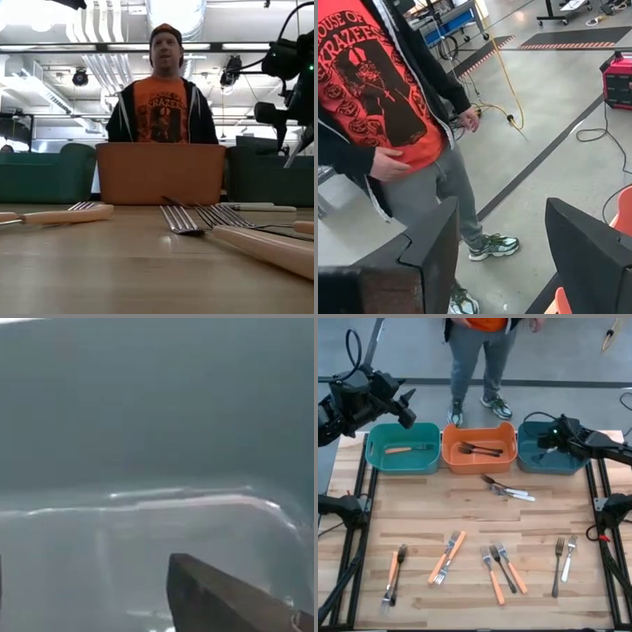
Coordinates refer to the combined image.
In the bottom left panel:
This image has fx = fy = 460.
<question>Is the blue bin at pixel [69, 434] further away from the camera than the point at [68, 600]?
(A) No
(B) Yes</question>
<answer>(A) No</answer>
<question>Is the point at [309, 368] further away from the camera than the point at [251, 450]?
(A) No
(B) Yes</question>
<answer>(A) No</answer>
<question>For the log: distance between the point at [251, 450] and the point at [68, 600]?
(A) 0.263 meters
(B) 0.109 meters
(C) 0.170 meters</question>
<answer>(B) 0.109 meters</answer>
<question>Quick one: depth of the point at [196, 511]?
(A) 0.236 meters
(B) 0.429 meters</question>
<answer>(A) 0.236 meters</answer>
